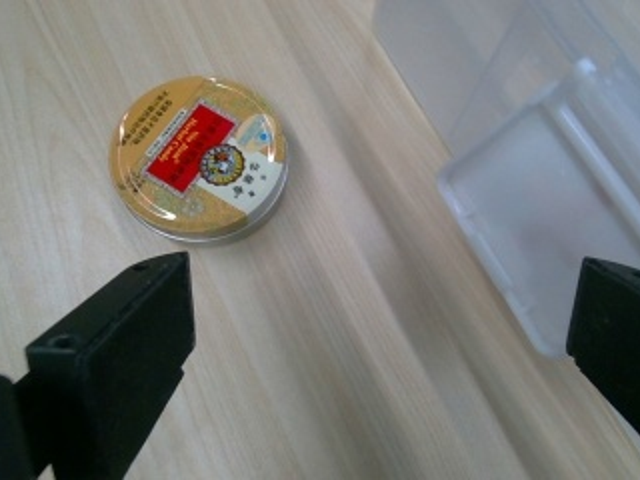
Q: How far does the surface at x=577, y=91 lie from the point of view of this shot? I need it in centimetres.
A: Around 10.7cm.
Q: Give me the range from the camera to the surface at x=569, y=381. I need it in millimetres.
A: Around 178mm.
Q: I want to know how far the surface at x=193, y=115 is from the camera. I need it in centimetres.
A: Around 18.1cm.
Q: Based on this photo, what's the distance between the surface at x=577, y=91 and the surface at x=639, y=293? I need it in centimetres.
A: Around 6.1cm.
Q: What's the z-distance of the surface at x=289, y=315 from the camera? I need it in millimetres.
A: Around 182mm.
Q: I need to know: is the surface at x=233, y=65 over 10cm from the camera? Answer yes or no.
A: Yes.
